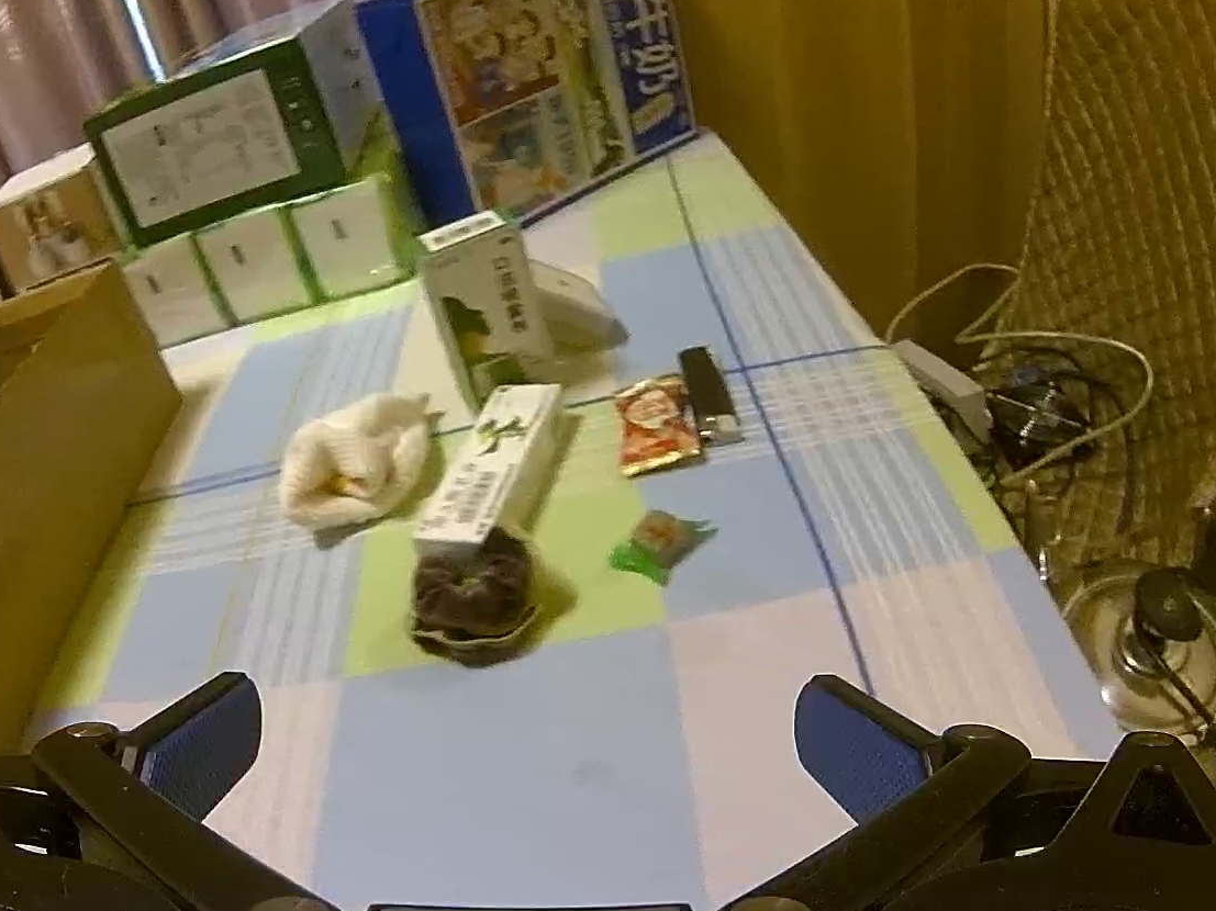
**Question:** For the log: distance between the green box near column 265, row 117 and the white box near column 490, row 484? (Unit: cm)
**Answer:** Around 37.5 cm.

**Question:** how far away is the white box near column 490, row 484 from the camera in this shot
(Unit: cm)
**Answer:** Around 41.0 cm.

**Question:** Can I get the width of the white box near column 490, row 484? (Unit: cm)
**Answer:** Around 4.7 cm.

